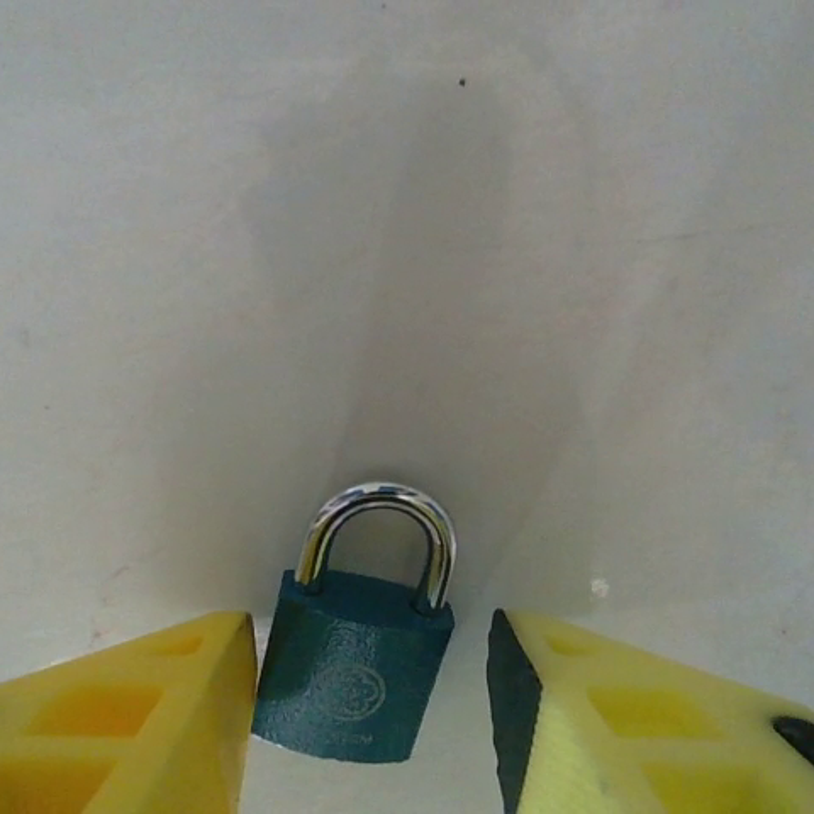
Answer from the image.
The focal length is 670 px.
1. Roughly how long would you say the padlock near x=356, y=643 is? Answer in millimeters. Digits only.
39
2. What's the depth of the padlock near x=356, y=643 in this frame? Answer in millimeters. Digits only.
87
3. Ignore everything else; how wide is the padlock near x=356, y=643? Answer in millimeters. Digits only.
23
